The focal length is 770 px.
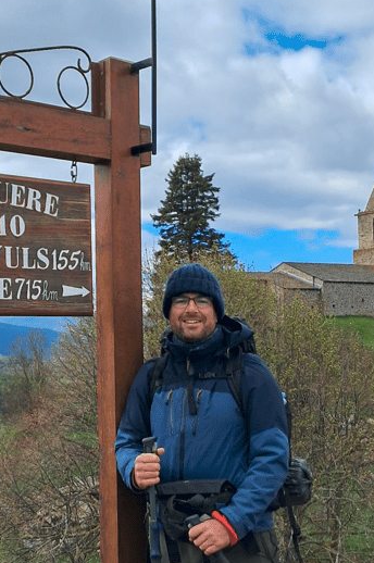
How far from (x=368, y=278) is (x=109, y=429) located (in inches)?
2157

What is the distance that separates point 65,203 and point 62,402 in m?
13.3

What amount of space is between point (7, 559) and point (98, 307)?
40.7 feet

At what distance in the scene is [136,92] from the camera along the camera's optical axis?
11.8 feet

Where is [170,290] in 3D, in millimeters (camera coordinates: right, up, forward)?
(-72, -39, 3239)

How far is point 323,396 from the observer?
1450cm

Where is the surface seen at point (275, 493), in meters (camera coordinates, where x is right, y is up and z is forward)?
(0.33, -0.79, 2.90)

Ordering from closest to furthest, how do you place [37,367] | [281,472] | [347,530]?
[281,472]
[347,530]
[37,367]

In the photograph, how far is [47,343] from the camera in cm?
3755

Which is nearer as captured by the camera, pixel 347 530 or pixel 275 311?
pixel 347 530

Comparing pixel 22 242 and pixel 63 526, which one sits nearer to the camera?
pixel 22 242

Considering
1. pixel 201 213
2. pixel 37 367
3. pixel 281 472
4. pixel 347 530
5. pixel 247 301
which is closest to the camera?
pixel 281 472

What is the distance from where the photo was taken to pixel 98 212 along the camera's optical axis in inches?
138

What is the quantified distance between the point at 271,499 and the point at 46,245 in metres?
1.37

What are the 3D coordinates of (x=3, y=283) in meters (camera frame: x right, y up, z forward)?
(-0.74, -0.01, 3.10)

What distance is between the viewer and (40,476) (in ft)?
51.3

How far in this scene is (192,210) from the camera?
34.7 metres

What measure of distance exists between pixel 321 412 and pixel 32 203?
1178cm

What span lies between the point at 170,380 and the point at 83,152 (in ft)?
3.53

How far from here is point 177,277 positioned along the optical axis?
127 inches

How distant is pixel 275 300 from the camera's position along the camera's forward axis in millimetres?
17959

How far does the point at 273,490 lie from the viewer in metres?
2.85

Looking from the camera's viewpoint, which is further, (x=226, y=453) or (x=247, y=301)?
(x=247, y=301)
